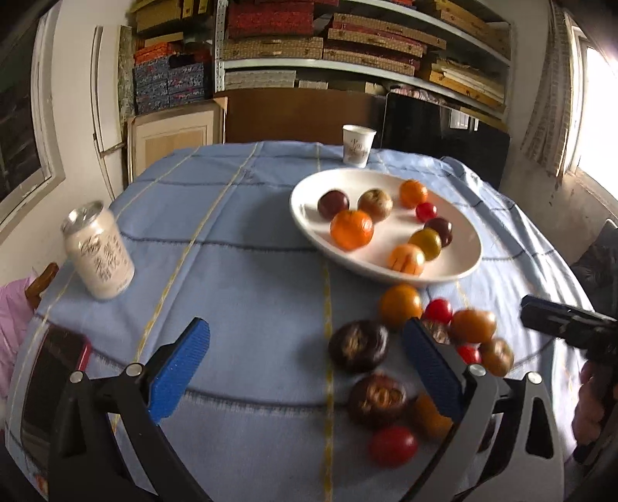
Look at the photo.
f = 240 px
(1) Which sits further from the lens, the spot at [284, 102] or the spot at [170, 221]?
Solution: the spot at [284, 102]
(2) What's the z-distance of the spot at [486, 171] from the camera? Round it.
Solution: 119cm
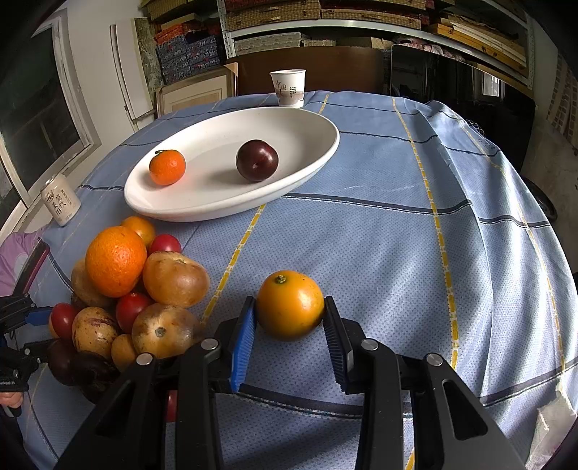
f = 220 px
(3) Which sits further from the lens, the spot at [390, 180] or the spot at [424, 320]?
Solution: the spot at [390, 180]
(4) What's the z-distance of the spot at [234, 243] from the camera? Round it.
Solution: 17cm
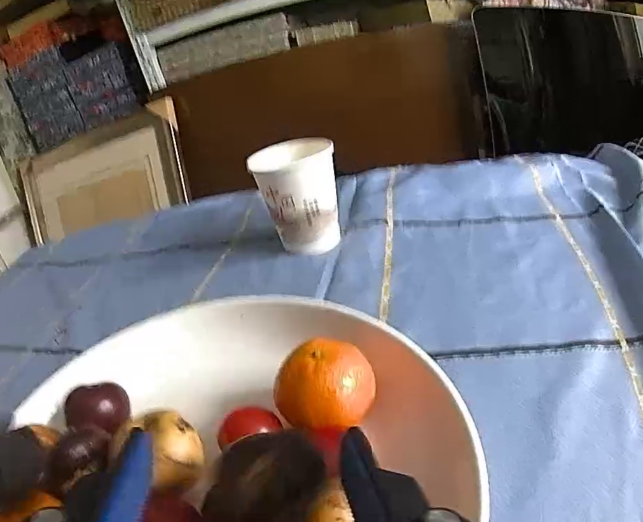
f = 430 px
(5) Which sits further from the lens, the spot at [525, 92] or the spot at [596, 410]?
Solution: the spot at [525, 92]
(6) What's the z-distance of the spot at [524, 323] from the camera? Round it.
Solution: 25cm
